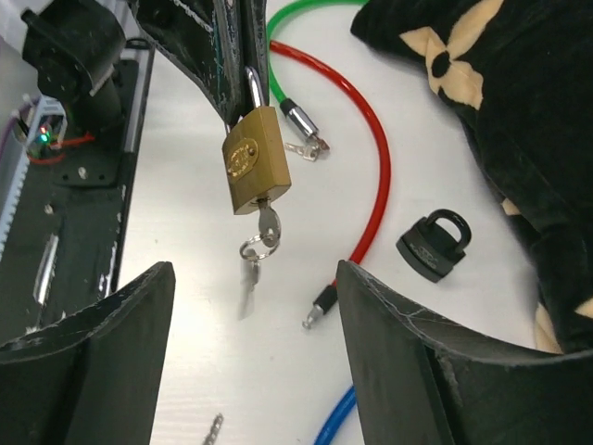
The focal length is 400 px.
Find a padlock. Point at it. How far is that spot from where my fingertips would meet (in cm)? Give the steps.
Where the fingertips would meet: pixel (255, 269), depth ≈ 15.0 cm
Padlock: pixel (255, 157), depth ≈ 14.7 cm
Ahead = object depth - fingertip depth = 14.7 - 15.0 = -0.3 cm
Right of the fingertips ≈ 0.0 cm
Down from the fingertips ≈ -4.1 cm
Distance = √(ahead² + right² + down²) = √((-0.3)² + 0.0² + (-4.1)²) = 4.1 cm
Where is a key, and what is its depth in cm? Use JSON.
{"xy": [249, 277], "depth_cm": 40.2}
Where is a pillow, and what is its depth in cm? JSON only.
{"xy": [538, 65], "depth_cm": 37.7}
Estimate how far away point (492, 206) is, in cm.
44.6
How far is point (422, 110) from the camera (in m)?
0.509
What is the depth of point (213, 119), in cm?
49.5
